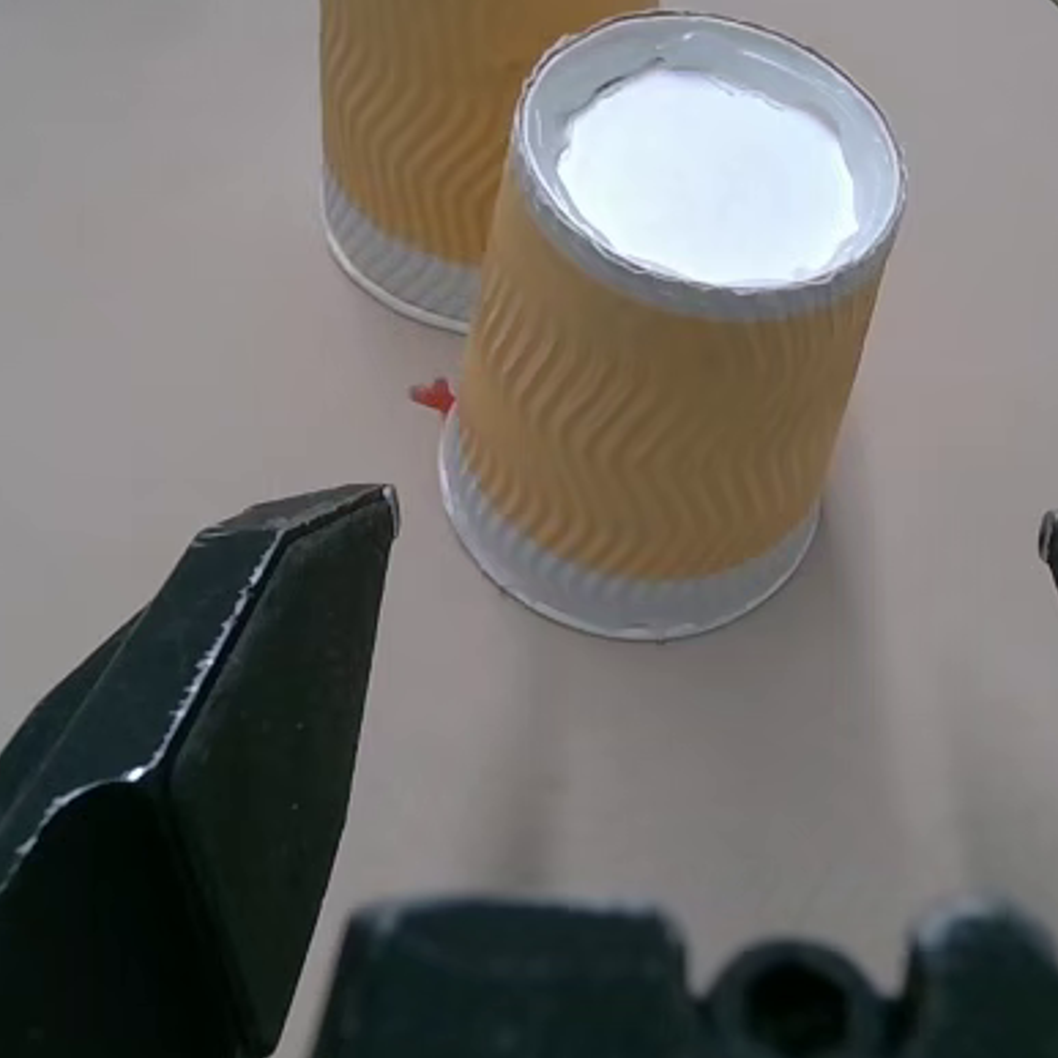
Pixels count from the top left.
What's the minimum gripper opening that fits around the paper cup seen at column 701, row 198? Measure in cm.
5.8

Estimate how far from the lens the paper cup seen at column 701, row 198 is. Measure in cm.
15.1

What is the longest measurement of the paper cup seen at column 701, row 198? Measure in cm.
10.6

